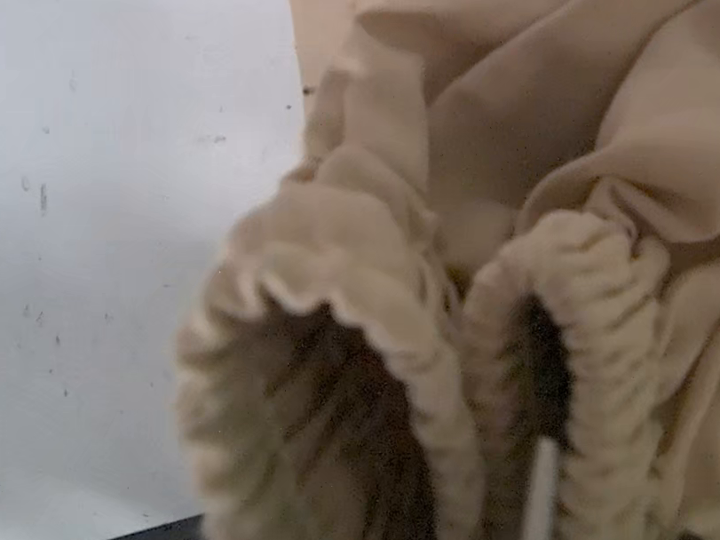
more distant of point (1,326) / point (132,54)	Point (1,326).
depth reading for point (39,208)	273 mm.
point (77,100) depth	253 mm.
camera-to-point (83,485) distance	286 mm.
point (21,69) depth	267 mm.
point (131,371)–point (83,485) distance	56 mm.
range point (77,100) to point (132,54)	31 mm.
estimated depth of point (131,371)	261 mm.
